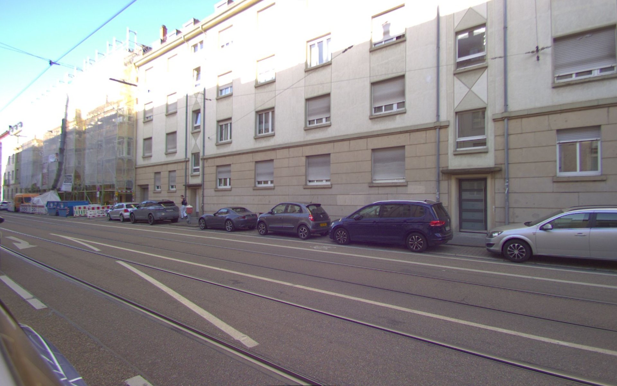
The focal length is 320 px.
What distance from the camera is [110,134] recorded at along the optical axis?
1212 inches

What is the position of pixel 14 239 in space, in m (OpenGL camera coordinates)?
(-11.35, -1.80, -12.58)

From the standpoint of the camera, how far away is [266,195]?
20.1m

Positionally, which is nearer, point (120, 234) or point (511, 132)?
point (511, 132)

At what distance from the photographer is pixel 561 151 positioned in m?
11.4

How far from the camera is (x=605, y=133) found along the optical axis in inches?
413

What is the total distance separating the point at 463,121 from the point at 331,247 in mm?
9821

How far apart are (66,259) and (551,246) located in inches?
484

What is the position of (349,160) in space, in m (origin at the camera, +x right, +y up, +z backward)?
(2.35, 1.55, -16.41)

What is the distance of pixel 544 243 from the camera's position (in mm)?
8295

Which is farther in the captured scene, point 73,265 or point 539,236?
point 539,236

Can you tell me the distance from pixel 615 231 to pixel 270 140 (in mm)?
16159

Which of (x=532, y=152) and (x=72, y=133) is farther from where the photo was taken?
(x=72, y=133)

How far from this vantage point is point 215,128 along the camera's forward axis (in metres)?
23.5

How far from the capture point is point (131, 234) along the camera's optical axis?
48.3 feet

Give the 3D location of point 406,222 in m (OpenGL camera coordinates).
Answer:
(3.33, -0.95, -10.45)

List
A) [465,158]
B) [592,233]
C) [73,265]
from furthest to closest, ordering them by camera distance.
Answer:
1. [465,158]
2. [592,233]
3. [73,265]

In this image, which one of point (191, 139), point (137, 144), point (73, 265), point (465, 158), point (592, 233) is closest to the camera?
point (73, 265)

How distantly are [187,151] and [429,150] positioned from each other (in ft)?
62.6

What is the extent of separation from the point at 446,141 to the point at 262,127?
37.5 feet

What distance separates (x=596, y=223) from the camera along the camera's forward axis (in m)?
7.75

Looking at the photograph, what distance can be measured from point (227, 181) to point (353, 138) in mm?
10443

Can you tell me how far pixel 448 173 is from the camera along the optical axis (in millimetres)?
13444
